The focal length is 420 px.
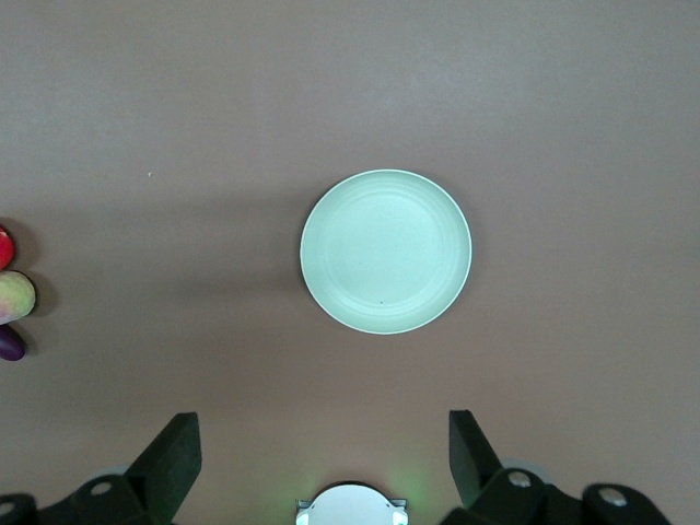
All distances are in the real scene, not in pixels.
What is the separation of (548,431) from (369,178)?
1.588 feet

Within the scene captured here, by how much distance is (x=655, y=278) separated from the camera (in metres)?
0.58

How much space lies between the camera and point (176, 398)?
656mm

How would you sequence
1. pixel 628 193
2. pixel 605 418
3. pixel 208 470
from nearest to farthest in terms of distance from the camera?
pixel 628 193, pixel 605 418, pixel 208 470

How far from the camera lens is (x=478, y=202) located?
0.56 meters

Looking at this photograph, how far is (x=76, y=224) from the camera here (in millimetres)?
578

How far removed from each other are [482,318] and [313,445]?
336 millimetres

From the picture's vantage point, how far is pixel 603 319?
1.975 ft

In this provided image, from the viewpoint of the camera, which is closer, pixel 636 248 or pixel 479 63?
pixel 479 63

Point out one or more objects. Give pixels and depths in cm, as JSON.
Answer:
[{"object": "green plate", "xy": [384, 251], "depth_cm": 57.5}]

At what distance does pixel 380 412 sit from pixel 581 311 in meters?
0.33

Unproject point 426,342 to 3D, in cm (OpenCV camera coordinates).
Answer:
(10.7, 11.5, 61.8)

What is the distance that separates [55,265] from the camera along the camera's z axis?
0.60 m

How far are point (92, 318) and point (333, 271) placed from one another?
1.202ft

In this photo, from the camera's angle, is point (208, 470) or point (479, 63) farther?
point (208, 470)

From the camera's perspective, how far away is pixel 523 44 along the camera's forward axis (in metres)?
0.50

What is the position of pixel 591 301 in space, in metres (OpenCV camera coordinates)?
(0.337, 0.052, 0.594)

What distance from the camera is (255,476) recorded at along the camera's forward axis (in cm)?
69.7
